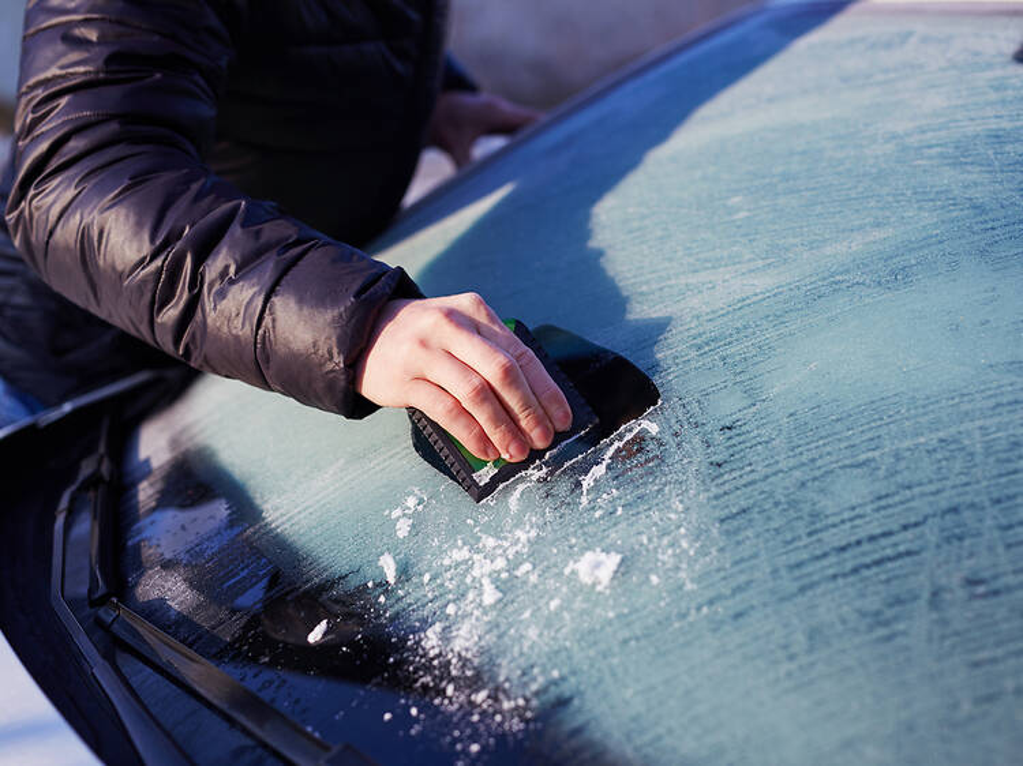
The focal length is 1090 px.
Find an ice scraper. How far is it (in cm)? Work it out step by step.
Position in the image: (587, 398)
Edges: (434, 466), (633, 365)
Apparent size = sqrt((633 - 434)**2 + (466 - 365)**2) = 223 px
Actual size ~ 14.0 cm
Distance from the camera = focal length * actual size / apparent size = 1090 * 14.0 / 223 = 68.4 cm
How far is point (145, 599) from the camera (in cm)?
69.4
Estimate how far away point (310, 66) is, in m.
0.941
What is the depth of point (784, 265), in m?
0.728
